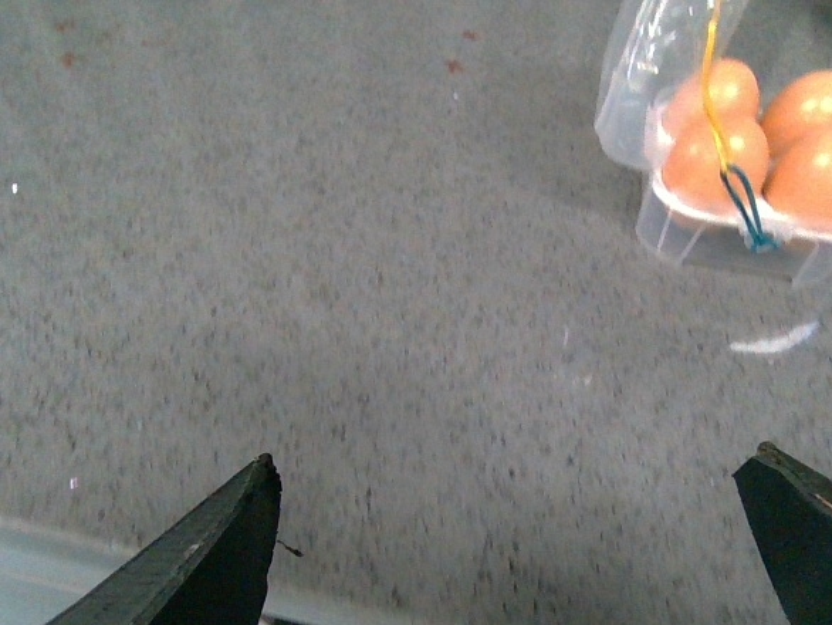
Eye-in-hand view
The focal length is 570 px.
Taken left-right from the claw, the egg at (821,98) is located 16 centimetres to the right.
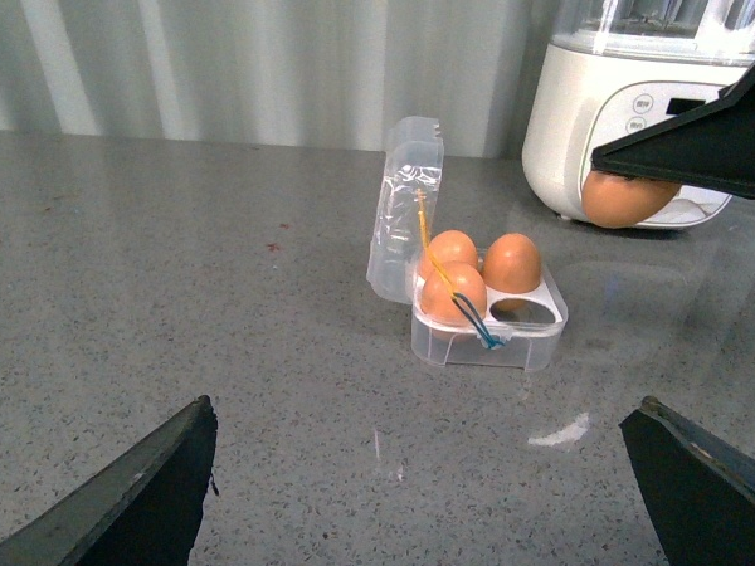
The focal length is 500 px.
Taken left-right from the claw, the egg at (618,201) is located 10 centimetres to the right.
